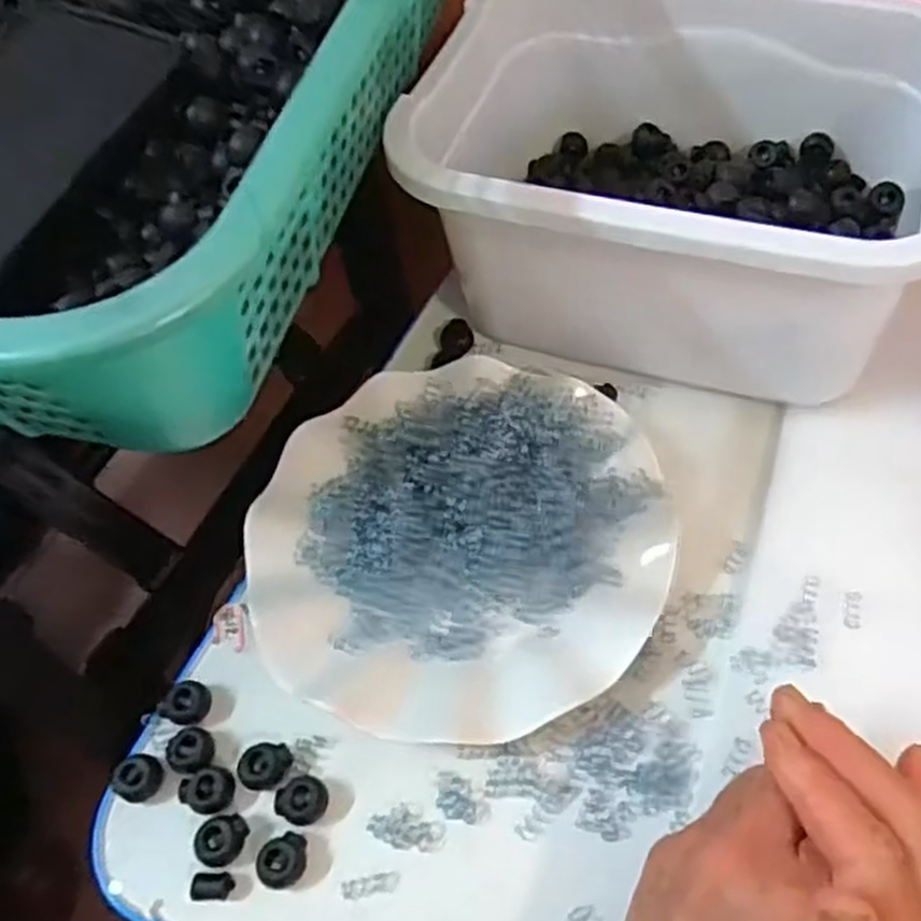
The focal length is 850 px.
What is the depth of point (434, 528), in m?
0.366
